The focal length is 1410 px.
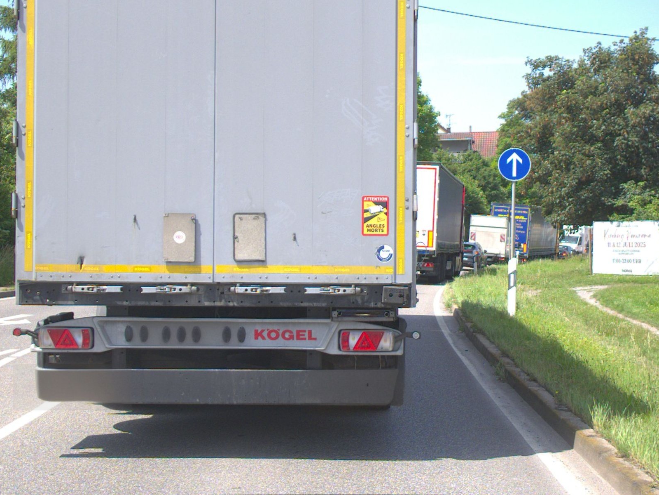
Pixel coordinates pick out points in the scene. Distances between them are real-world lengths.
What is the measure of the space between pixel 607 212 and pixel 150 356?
45253mm

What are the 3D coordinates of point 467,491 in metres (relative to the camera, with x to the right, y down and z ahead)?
(0.79, 1.40, 8.14)

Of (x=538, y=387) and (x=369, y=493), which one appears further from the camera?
(x=538, y=387)

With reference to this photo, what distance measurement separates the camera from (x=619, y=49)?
5342cm

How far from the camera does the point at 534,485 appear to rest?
8.42m

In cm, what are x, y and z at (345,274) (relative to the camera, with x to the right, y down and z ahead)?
(10, 16, 879)

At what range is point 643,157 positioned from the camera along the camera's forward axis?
166 ft

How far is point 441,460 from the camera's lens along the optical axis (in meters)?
9.25

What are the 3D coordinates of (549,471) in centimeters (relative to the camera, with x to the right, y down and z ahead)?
(139, 140, 891)

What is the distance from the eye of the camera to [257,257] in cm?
910

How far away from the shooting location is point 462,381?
14247 millimetres

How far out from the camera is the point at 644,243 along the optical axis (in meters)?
46.5

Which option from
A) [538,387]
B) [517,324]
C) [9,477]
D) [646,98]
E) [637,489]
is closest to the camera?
[637,489]

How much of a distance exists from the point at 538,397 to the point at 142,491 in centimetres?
497

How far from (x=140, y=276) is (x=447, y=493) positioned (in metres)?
2.32

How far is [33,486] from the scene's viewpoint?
27.3ft

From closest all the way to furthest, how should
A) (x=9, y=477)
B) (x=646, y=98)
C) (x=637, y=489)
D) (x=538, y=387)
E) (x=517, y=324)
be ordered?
(x=637, y=489)
(x=9, y=477)
(x=538, y=387)
(x=517, y=324)
(x=646, y=98)

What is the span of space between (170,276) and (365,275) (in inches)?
47.9

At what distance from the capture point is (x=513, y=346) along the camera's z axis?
649 inches

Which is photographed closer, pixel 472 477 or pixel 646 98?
pixel 472 477

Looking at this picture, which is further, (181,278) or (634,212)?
(634,212)

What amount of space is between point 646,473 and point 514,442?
2127 mm

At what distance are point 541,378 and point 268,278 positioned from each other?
5.01m
